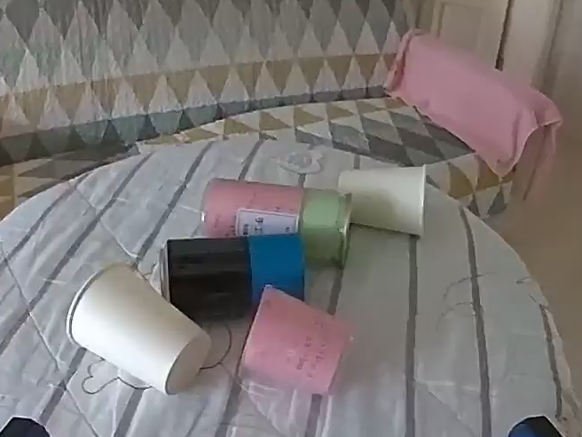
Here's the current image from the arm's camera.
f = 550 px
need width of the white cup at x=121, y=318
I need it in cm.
roughly 5.9 centimetres
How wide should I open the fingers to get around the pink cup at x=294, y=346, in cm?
6.4 centimetres, roughly.
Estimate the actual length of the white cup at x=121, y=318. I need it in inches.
Around 4.0 inches long.
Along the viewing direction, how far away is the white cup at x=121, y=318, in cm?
Looks like 36.5 centimetres.
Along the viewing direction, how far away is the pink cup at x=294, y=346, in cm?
36.2 centimetres, roughly.
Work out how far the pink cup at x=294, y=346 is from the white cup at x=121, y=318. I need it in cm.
I get 12.0 centimetres.
